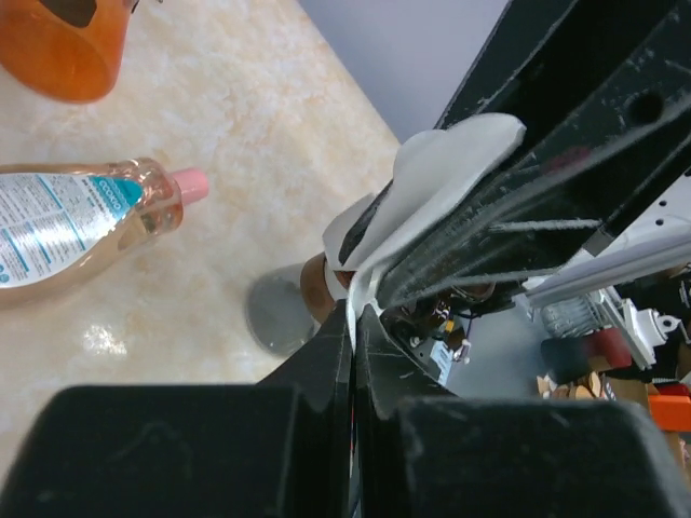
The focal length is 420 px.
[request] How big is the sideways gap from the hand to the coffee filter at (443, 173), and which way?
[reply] right 2.5 cm
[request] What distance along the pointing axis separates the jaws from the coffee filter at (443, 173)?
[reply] 1.5 cm
